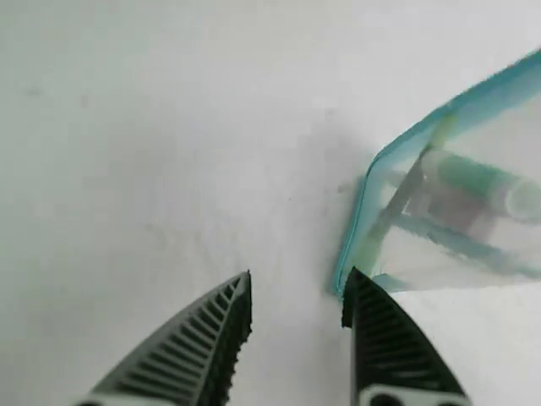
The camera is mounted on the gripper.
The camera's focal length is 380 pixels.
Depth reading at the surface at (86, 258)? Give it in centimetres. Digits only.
31.3

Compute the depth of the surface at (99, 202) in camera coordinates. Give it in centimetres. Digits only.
33.5

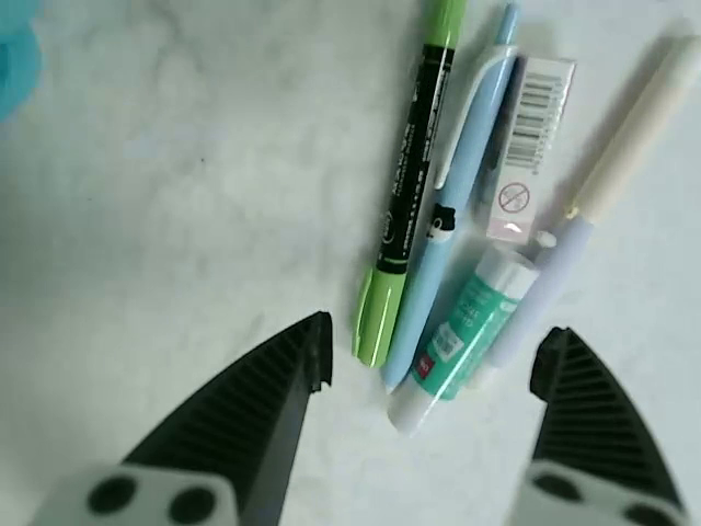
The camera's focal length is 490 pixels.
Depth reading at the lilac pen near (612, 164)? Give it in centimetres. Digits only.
17.8

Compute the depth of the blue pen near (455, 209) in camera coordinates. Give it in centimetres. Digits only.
17.9

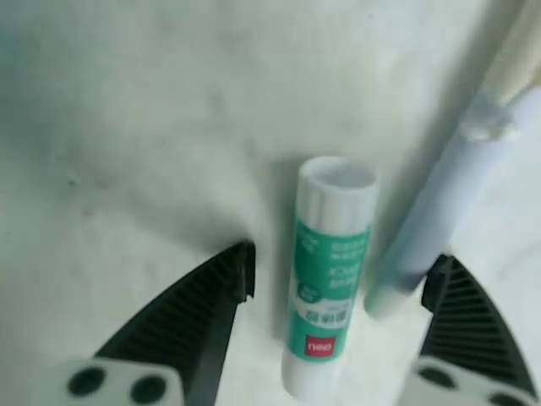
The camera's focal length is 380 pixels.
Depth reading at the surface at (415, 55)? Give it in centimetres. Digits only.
9.7

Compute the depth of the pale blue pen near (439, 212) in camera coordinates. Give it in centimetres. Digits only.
11.4

